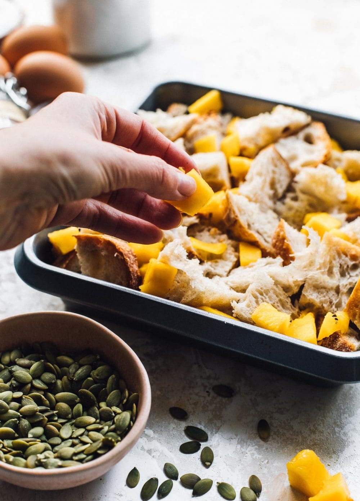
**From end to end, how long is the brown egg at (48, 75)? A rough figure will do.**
6 centimeters

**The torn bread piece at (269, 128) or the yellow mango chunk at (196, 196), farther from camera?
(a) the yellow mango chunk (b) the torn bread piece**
(b)

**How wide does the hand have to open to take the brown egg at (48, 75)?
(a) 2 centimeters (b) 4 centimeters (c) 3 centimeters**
(b)

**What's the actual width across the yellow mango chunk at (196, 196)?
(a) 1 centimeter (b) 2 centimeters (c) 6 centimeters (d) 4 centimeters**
(b)

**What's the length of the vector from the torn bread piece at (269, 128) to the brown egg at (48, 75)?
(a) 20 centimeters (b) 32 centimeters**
(a)

